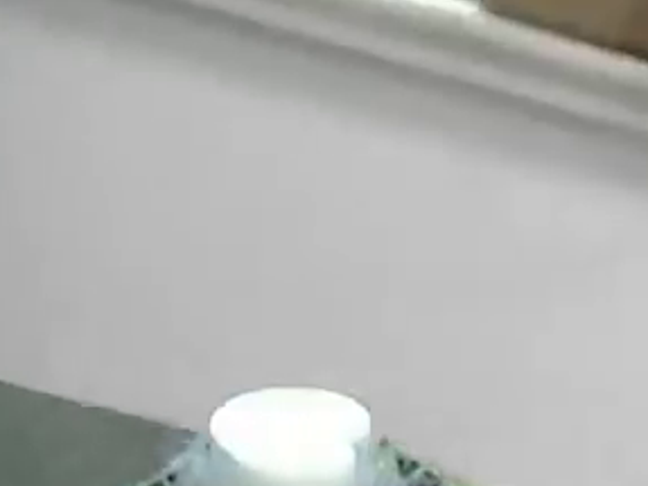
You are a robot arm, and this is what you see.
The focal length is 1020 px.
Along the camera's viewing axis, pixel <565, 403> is 55.1 centimetres out.
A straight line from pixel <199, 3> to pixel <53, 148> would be 10.4 centimetres long.
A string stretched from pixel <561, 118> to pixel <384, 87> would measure 8.2 centimetres.
